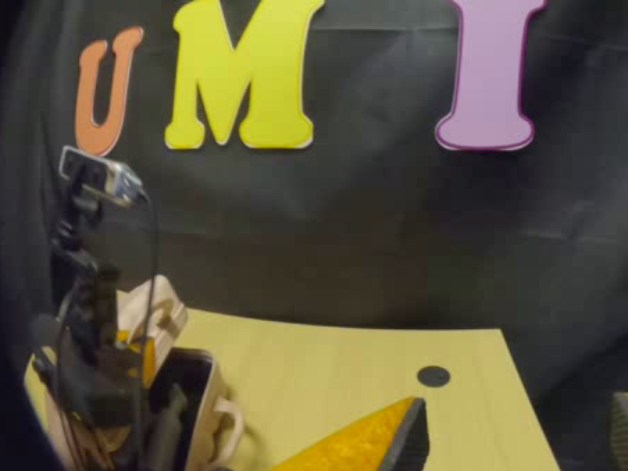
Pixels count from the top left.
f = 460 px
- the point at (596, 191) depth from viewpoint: 688 mm
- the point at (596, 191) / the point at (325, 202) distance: 487 mm
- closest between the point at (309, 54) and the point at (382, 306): the point at (309, 54)
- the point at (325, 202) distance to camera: 807 mm
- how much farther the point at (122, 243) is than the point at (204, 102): 128 mm
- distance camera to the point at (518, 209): 730 mm
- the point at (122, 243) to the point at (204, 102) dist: 378 mm
